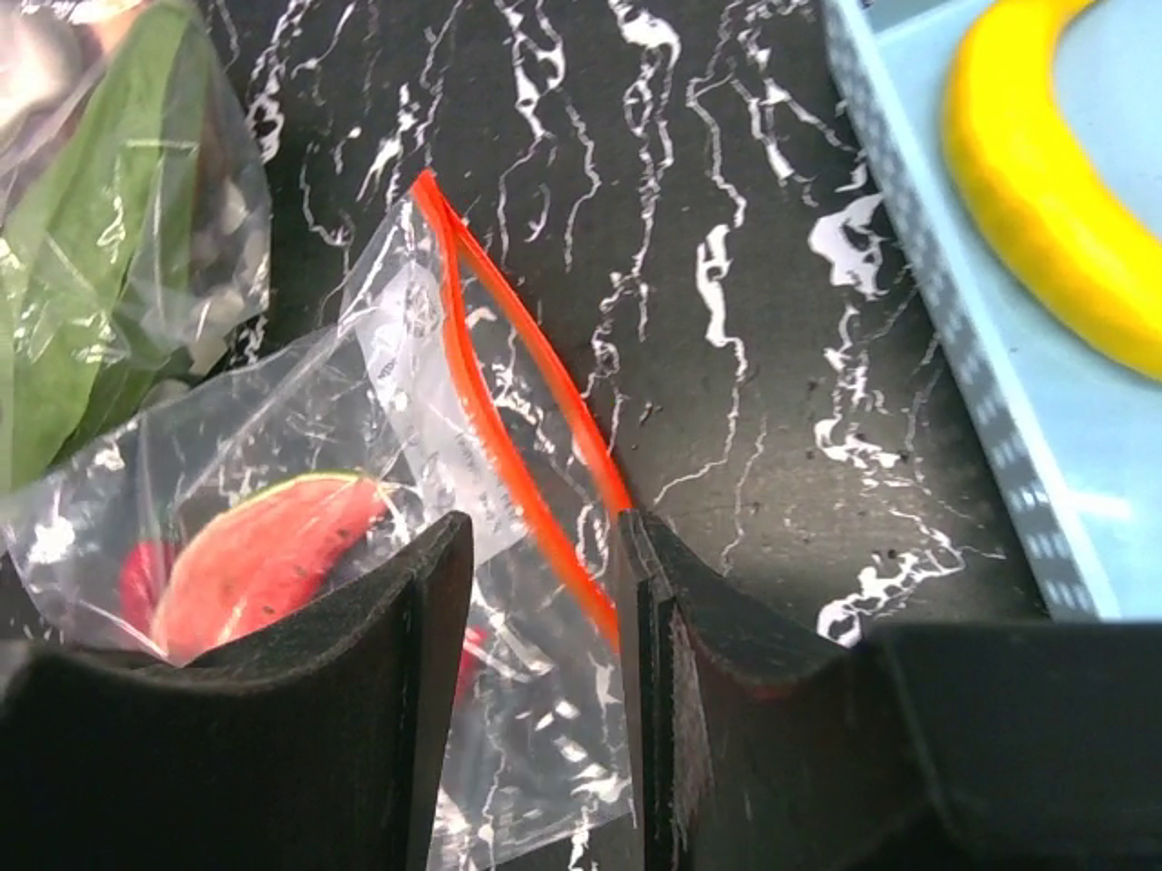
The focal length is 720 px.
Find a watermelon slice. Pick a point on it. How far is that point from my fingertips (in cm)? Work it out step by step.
Where the fingertips would meet: at (543, 522), depth ≈ 14.9 cm
Watermelon slice: at (264, 554), depth ≈ 33.4 cm
Ahead = object depth − fingertip depth = 33.4 − 14.9 = 18.5 cm
Right of the fingertips ≈ -14.2 cm
Down from the fingertips ≈ 3.6 cm
Total distance = √(ahead² + right² + down²) = √(18.5² + (-14.2)² + 3.6²) = 23.6 cm
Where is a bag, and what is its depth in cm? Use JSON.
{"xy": [433, 403], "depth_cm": 33.2}
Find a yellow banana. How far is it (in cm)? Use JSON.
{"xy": [1079, 249], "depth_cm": 22.3}
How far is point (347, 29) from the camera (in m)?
0.384
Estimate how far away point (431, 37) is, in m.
0.364
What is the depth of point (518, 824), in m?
0.285
